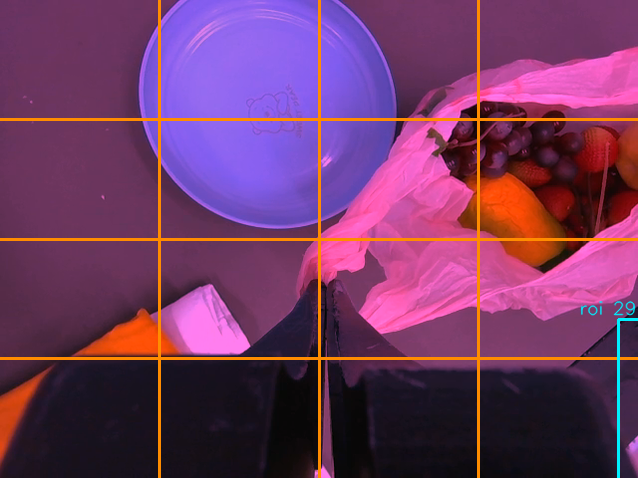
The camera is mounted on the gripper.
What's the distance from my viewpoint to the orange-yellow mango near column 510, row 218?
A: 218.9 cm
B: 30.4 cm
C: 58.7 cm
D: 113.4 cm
B

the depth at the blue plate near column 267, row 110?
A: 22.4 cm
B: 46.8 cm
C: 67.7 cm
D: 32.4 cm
D

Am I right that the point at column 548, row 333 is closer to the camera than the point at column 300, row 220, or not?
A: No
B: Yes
A

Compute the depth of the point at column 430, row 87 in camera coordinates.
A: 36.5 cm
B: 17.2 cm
A

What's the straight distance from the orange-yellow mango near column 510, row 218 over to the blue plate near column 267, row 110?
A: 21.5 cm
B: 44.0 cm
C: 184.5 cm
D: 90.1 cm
A

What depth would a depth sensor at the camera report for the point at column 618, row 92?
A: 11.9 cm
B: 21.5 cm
B

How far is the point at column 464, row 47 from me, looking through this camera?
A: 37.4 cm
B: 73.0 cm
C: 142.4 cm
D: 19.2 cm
A

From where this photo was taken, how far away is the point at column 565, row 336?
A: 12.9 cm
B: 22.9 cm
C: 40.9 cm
C

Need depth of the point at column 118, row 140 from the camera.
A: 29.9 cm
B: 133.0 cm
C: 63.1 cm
A

